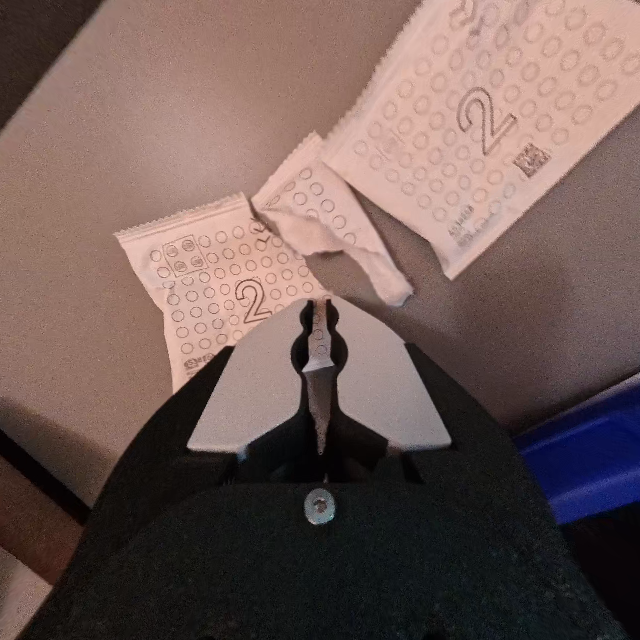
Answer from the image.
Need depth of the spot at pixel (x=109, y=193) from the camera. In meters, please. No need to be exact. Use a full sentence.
The distance from the camera to the spot at pixel (x=109, y=193) is 0.14 metres.
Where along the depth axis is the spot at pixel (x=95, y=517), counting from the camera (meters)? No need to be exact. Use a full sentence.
In this image, the depth of the spot at pixel (x=95, y=517) is roughly 0.05 metres.
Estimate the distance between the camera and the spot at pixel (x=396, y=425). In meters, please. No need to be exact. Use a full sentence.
From the lens, the spot at pixel (x=396, y=425) is about 0.07 metres away.
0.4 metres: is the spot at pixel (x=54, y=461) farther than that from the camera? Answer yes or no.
No.
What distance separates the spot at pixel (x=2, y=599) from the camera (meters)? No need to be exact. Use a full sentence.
The z-distance from the camera to the spot at pixel (x=2, y=599) is 0.19 metres.
